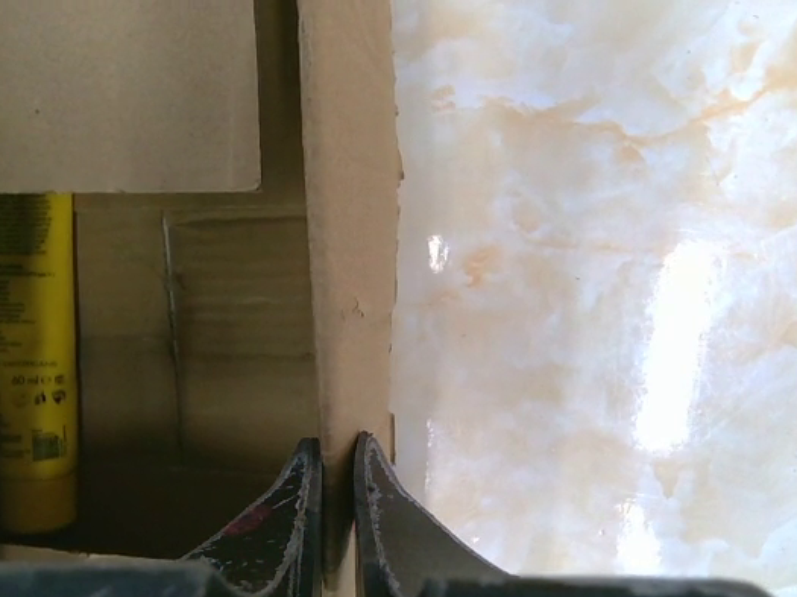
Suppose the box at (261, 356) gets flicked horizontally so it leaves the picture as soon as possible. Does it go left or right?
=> Left.
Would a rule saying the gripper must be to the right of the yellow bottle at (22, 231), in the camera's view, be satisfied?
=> Yes.
